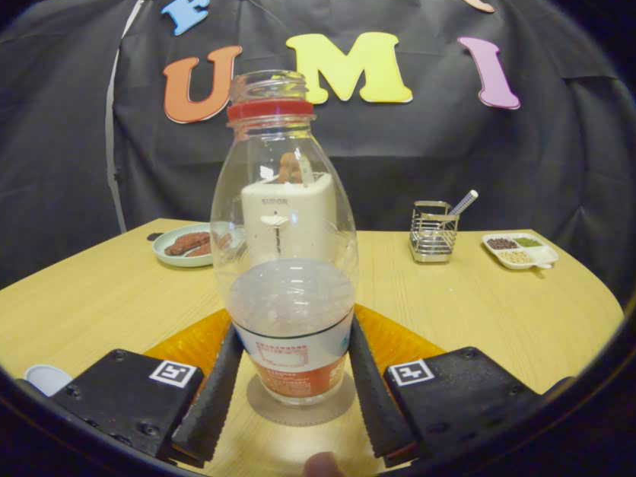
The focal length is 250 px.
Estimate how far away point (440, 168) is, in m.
0.543
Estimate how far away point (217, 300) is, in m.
0.320
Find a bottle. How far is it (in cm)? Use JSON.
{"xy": [284, 234], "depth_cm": 8.6}
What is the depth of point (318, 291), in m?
0.091
